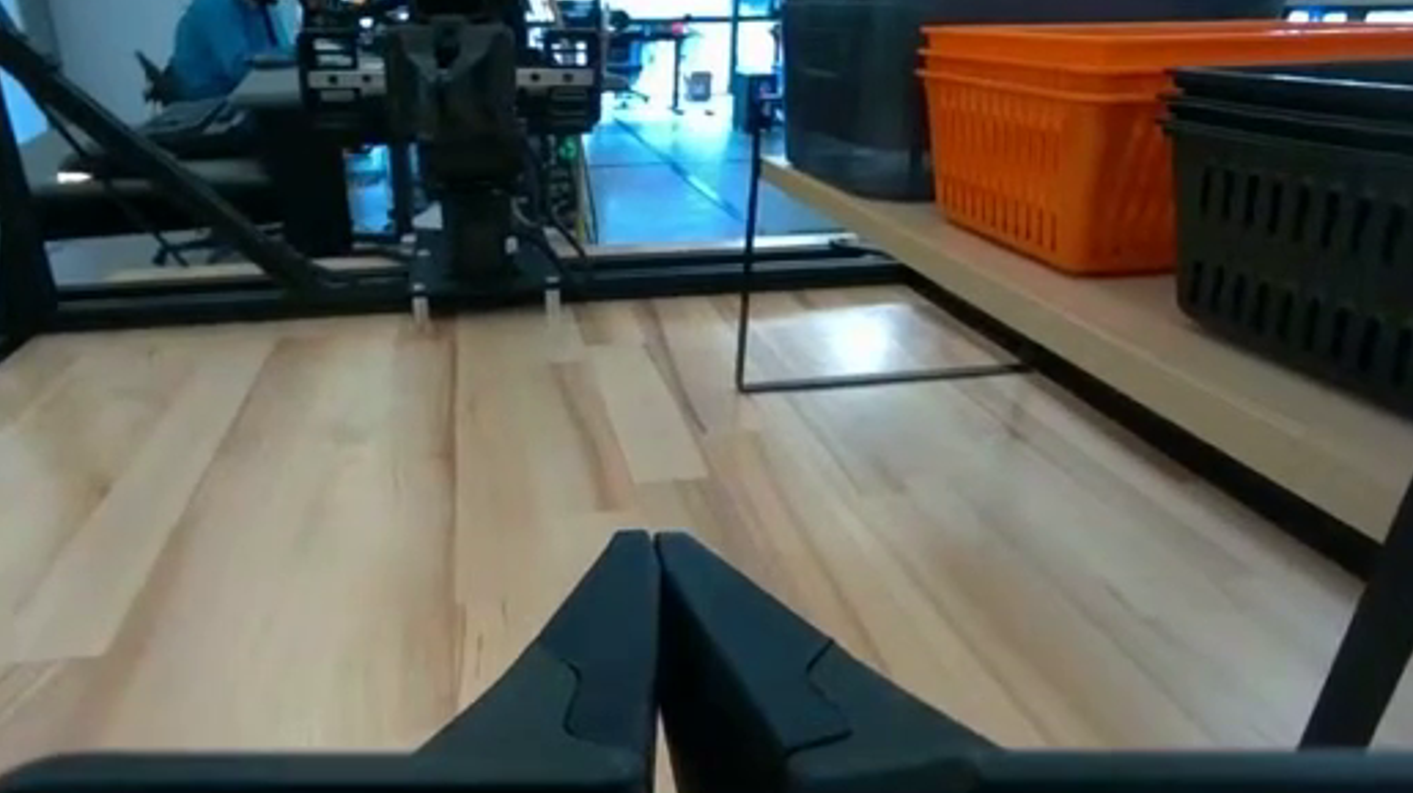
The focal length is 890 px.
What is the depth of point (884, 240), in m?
0.38
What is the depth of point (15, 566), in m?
0.41
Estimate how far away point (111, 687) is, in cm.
33.5
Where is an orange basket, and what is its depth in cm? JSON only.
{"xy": [1043, 91], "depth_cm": 27.6}
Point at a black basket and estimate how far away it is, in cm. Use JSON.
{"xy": [1318, 223], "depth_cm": 19.4}
